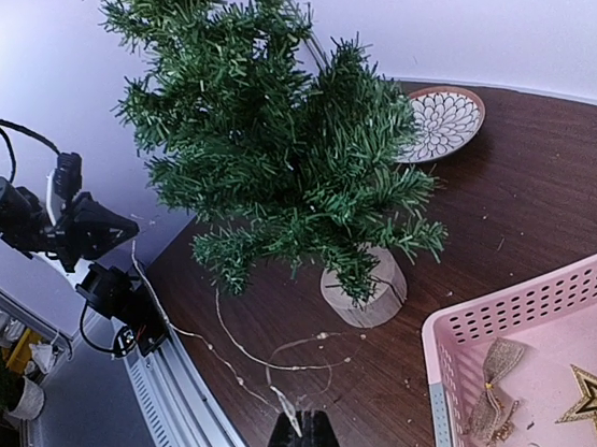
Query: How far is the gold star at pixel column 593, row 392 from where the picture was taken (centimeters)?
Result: 23.2
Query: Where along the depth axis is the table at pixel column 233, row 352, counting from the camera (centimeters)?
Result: 50.0
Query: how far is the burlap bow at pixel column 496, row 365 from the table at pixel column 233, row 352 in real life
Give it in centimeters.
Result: 35.2
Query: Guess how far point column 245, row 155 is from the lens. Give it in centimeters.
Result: 26.9
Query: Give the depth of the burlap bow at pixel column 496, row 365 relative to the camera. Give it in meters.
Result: 0.301
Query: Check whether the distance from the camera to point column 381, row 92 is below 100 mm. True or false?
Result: false
